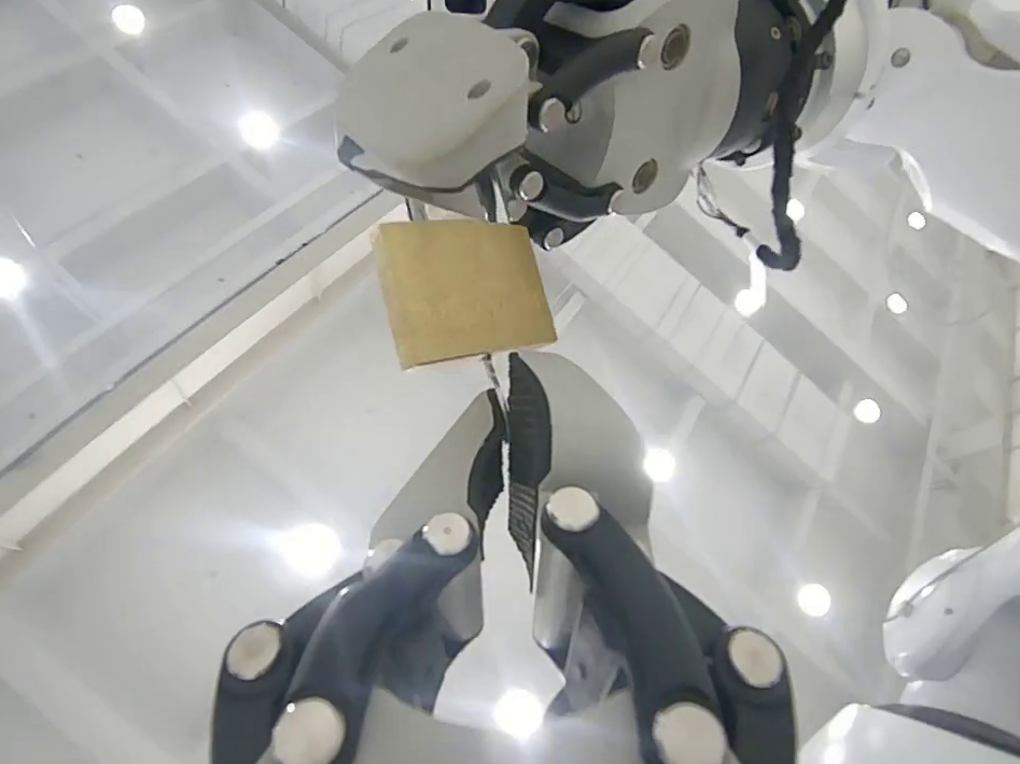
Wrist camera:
From the image, the width of the brass padlock is estimated at 1.8 inches.
The estimated depth of the brass padlock from the camera is 5.4 inches.
